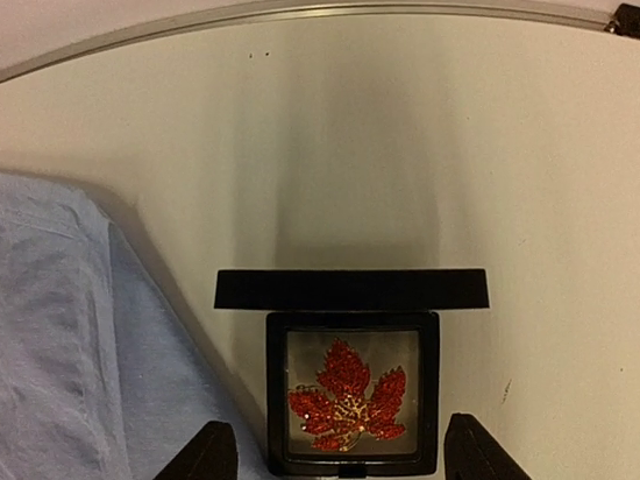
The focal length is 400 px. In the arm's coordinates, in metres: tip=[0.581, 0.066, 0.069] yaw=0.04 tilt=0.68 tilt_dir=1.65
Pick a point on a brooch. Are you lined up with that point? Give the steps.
Brooch: at (348, 399)
Going straight down, the gripper lands at: (342, 401)
Offset right in the picture ≈ 0.002 m
Offset up in the picture ≈ 0.001 m
Picture right, in the arm's axes = (cos(yaw), sin(yaw)) = (cos(0.04), sin(0.04)) = (0.999, 0.040)
Picture up, in the arm's axes = (-sin(yaw), cos(yaw)) = (-0.040, 0.999)
Move = offset right × picture right + offset up × picture up = 0.002 × (0.999, 0.040) + 0.001 × (-0.040, 0.999) = (0.002, 0.001) m
Target = tip + move = (0.581, 0.066) + (0.002, 0.001) = (0.583, 0.067) m
Distance to move = √(0.002² + 0.001²) = 0.002 m
Lined up (within 0.02 m)? 0.002 < 0.02, so yes
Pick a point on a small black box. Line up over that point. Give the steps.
Small black box: at (276, 392)
Going straight down, the gripper lands at: (342, 401)
Offset right in the picture ≈ -0.027 m
Offset up in the picture ≈ 0.003 m
Picture right, in the arm's axes = (cos(yaw), sin(yaw)) = (cos(0.04), sin(0.04)) = (0.999, 0.040)
Picture up, in the arm's axes = (-sin(yaw), cos(yaw)) = (-0.040, 0.999)
Move = offset right × picture right + offset up × picture up = -0.027 × (0.999, 0.040) + 0.003 × (-0.040, 0.999) = (-0.027, 0.002) m
Target = tip + move = (0.581, 0.066) + (-0.027, 0.002) = (0.554, 0.068) m
Distance to move = √((-0.027)² + 0.002²) = 0.027 m
Lined up to begin with (within 0.02 m)? 0.027 ≥ 0.02, so no
